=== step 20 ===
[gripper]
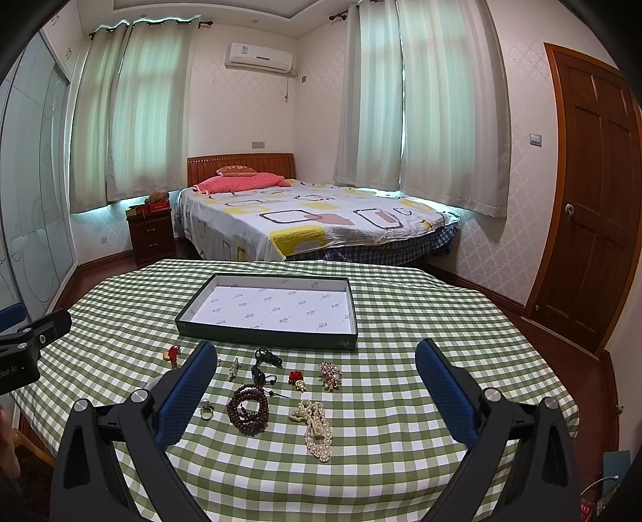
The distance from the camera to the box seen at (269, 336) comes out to 0.39 m.
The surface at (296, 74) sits 2.42 m from the camera.
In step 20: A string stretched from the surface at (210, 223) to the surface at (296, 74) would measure 2.62 m.
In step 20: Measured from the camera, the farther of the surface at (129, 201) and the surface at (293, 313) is the surface at (129, 201).
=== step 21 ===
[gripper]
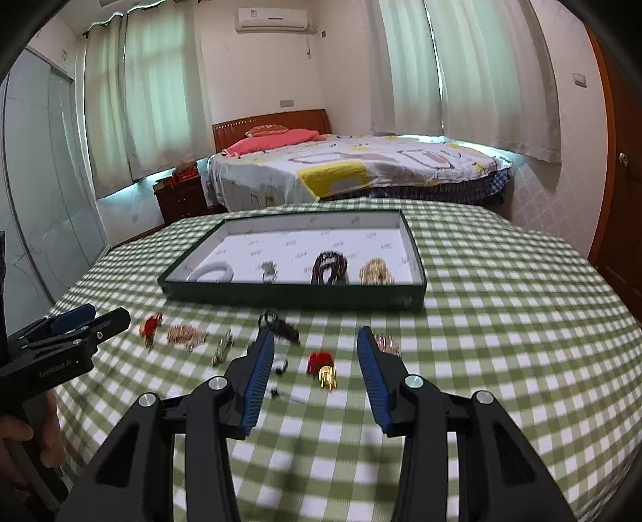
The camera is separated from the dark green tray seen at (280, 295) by 0.25 m.
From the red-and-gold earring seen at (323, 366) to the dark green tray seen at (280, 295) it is 0.09 m.
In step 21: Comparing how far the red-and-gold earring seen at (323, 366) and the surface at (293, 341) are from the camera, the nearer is the red-and-gold earring seen at (323, 366).
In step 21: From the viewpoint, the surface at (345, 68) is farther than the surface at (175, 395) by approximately 1.73 m.
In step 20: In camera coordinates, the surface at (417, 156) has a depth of 1.60 m.
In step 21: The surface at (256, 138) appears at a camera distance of 1.99 m.
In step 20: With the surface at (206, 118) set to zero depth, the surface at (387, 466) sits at -1.93 m.
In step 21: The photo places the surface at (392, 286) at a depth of 0.22 m.
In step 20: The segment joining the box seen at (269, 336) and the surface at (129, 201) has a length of 2.54 m.
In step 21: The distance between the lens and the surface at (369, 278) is 0.28 m.
